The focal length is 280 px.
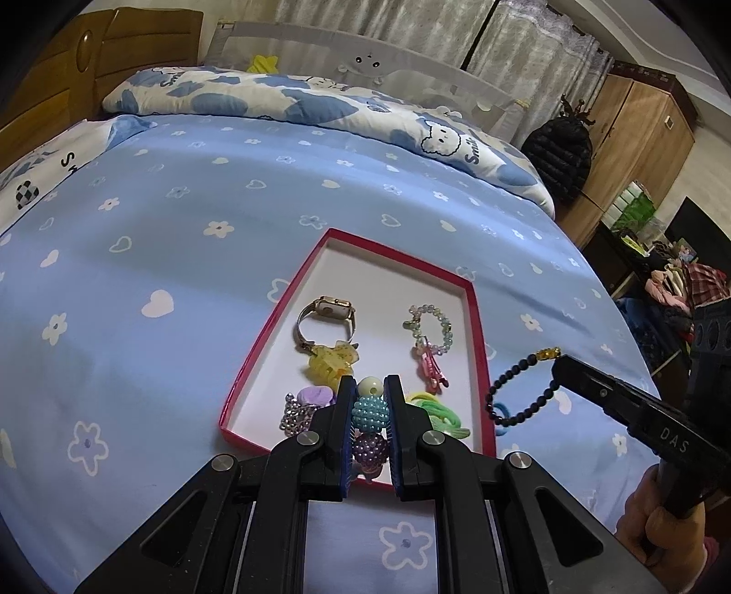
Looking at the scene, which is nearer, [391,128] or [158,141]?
[158,141]

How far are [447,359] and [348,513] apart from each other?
19.3 cm

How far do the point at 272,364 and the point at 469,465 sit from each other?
19.9cm

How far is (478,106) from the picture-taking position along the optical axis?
1.22m

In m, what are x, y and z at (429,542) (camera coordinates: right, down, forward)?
(0.045, 0.172, 0.156)

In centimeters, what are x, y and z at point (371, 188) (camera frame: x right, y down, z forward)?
(0.2, -26.2, 54.9)

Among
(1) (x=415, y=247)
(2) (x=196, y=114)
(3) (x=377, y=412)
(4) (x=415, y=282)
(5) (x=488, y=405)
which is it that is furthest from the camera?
(2) (x=196, y=114)

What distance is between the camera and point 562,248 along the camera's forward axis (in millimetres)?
762

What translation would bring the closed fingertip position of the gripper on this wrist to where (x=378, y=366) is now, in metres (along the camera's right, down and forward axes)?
(0.009, 0.016, 0.137)

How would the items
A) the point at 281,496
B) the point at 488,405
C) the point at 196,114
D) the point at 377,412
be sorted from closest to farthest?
the point at 281,496 < the point at 377,412 < the point at 488,405 < the point at 196,114

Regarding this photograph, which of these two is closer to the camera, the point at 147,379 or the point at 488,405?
the point at 147,379

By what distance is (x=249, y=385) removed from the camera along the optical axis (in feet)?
0.68

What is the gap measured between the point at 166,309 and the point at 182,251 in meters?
0.10

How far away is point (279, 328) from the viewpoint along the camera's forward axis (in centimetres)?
25.4

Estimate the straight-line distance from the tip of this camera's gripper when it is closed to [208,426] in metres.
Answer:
0.14

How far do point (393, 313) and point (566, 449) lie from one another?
0.28 metres

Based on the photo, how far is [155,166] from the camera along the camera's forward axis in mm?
395

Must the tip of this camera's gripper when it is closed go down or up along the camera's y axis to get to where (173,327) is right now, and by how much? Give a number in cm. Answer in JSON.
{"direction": "up", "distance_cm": 2.1}

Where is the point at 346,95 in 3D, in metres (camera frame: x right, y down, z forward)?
(-0.092, -0.830, 0.838)

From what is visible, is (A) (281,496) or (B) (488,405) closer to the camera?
(A) (281,496)

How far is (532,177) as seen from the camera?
1038 mm

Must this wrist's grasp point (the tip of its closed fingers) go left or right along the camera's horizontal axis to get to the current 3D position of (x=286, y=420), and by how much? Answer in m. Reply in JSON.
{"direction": "left", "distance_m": 0.064}

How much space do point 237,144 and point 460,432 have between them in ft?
2.39

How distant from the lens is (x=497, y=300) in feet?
1.38

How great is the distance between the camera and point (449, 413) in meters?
0.23

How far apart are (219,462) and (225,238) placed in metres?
0.33

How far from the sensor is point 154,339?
20.0 centimetres
